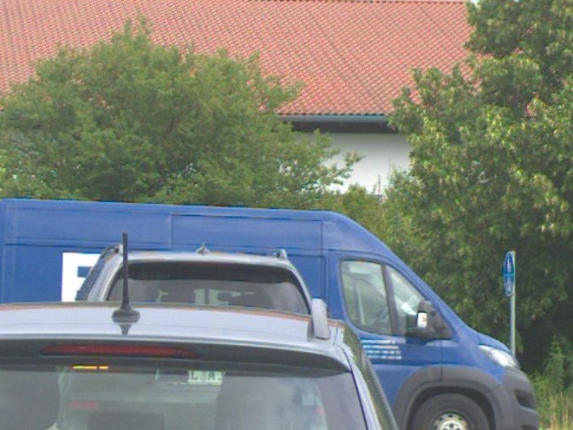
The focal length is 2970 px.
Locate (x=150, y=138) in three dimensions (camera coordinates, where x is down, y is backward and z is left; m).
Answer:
(-1.33, -52.04, 2.38)

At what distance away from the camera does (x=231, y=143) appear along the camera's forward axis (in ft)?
173

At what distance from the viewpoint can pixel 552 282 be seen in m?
46.5

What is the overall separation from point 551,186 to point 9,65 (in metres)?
22.8

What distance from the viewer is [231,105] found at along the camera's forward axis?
5271 cm

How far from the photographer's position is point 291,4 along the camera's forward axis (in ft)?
245

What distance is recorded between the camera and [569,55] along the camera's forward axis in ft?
157

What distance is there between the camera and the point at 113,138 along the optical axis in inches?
2041

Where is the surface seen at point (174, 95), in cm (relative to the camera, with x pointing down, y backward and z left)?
(-211, -5304, 199)

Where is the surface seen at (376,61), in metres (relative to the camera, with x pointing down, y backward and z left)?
(-3.45, -67.66, -2.04)

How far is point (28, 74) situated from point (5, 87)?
268 inches

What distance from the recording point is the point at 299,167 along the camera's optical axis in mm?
52866

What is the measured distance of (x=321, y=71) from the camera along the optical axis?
66354mm

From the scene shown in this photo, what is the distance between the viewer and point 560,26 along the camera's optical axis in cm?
4695
